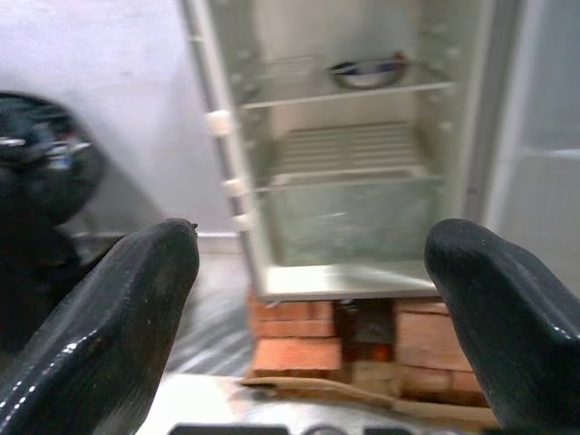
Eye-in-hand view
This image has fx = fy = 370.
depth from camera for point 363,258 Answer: Approximately 88.5 cm.
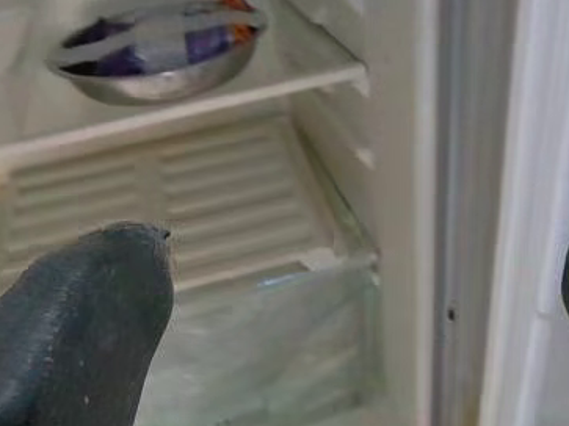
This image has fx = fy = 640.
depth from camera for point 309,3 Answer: Approximately 55.5 cm.
